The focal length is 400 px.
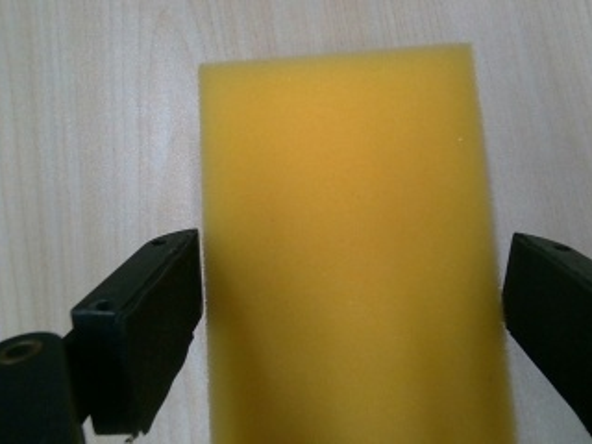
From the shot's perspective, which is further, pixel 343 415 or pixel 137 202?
pixel 137 202

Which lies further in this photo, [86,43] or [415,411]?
[86,43]

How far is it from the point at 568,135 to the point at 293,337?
0.112 meters

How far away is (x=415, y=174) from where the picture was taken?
7.8 centimetres

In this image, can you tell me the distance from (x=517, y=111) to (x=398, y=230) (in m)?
0.082

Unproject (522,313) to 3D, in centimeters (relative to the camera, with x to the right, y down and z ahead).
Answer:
(4.8, 1.9, 8.3)

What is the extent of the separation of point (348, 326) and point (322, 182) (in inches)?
1.12

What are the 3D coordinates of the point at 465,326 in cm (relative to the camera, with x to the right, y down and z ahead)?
(3.3, 2.0, 7.6)

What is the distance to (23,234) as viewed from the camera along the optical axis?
13.9 cm

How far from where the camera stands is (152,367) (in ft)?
0.237

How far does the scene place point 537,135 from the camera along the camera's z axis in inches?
4.98

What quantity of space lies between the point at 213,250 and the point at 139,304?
0.060ft

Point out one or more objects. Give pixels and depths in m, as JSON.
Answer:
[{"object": "sponge", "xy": [350, 250], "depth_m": 0.078}]

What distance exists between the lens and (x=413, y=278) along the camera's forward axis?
0.252ft

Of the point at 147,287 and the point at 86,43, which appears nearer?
the point at 147,287

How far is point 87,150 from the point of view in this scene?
14.0cm

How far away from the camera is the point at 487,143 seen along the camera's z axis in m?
0.128

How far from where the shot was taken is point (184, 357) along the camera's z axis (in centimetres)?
8.5
